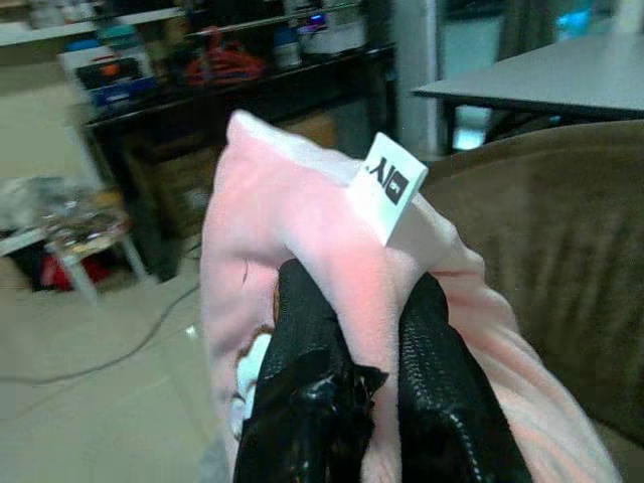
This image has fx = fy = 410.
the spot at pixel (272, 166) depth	12.9 centimetres.
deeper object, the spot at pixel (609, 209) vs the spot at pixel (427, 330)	The spot at pixel (609, 209).
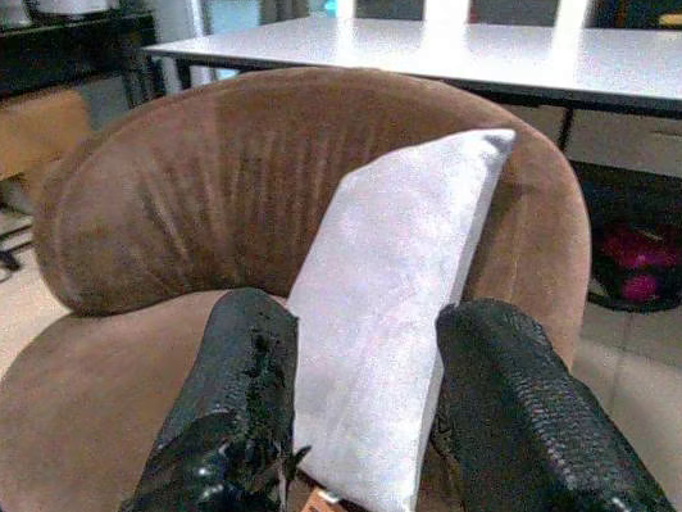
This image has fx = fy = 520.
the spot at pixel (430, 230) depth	53.5 centimetres.
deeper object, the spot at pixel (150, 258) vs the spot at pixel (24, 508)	The spot at pixel (150, 258).
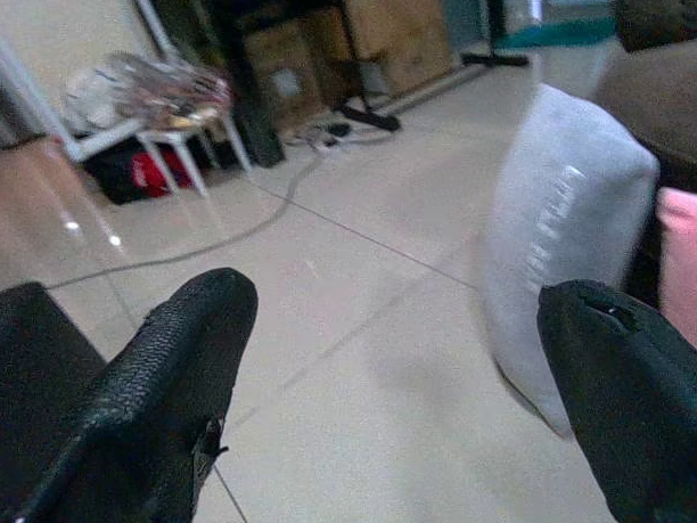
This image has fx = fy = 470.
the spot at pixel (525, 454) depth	63.6 centimetres.
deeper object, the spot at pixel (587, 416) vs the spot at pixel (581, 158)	The spot at pixel (581, 158).
